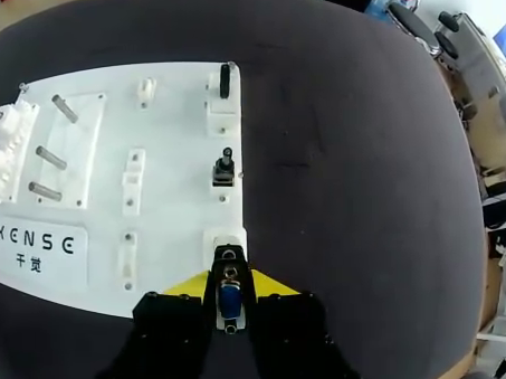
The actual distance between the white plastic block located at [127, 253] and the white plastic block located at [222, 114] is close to 5.6 in.
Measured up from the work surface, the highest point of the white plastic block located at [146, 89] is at 0.8 in.
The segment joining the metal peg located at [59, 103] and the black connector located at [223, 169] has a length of 6.4 in.
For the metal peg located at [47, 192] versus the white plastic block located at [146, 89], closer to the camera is the metal peg.
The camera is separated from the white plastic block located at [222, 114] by 7.7 in.
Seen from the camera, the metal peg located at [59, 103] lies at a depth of 6.1 in.
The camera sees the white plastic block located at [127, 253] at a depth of 6.9 in.
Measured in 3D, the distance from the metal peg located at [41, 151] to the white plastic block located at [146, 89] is 4.4 in.
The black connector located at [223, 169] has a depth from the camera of 6.8 in.
